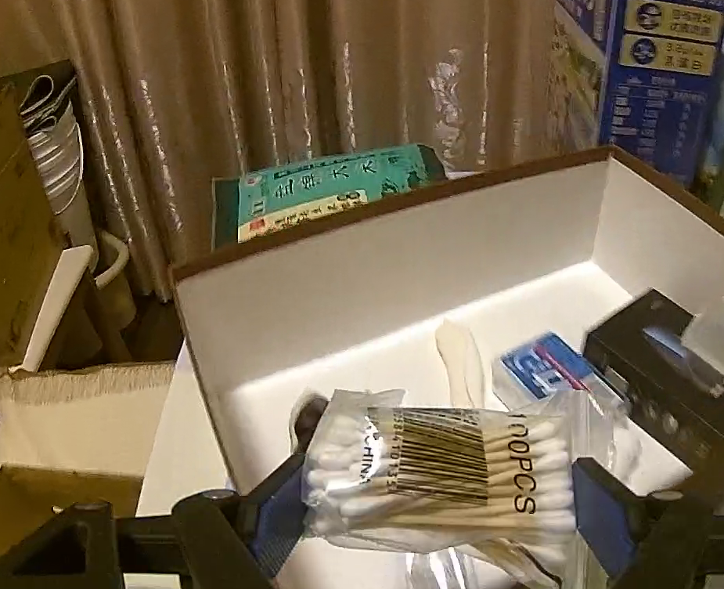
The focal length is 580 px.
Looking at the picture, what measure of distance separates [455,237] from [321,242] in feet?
0.322

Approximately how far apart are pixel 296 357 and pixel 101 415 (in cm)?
47.7

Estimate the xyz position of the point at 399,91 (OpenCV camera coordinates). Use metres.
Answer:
(0.082, -0.499, 1.373)

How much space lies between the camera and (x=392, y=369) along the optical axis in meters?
0.404

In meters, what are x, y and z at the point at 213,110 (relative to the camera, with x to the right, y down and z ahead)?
(-0.380, -0.458, 1.381)

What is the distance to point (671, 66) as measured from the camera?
1.176ft

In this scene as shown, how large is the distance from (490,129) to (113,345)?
1060 mm

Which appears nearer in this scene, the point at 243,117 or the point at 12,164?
the point at 12,164

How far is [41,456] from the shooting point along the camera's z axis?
2.281 feet

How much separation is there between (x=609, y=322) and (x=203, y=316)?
0.261 m

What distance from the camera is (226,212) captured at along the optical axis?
1.712 ft

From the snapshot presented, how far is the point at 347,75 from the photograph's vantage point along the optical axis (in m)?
1.283

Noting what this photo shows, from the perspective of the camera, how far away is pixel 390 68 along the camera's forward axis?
132.5 cm

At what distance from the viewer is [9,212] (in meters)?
0.941

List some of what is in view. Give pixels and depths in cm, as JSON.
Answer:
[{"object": "box", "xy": [418, 233], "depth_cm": 38.4}]

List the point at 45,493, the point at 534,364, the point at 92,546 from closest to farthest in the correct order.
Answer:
the point at 92,546 < the point at 534,364 < the point at 45,493

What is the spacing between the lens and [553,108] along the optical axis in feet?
1.843

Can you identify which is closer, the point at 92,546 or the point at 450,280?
the point at 92,546
